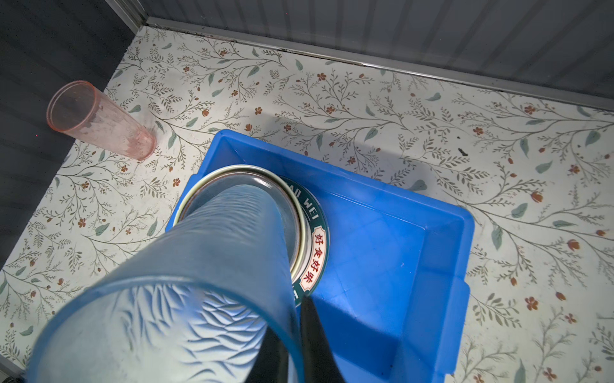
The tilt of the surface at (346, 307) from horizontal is 1°.
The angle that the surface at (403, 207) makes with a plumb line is 2°.
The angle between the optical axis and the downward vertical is 15°.
